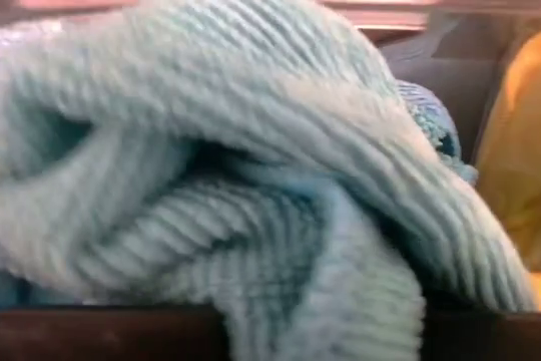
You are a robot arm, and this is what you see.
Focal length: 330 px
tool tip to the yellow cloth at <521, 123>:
11.5 centimeters
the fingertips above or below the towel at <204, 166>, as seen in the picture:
below
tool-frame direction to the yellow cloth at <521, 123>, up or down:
up
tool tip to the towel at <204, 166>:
5.5 centimeters
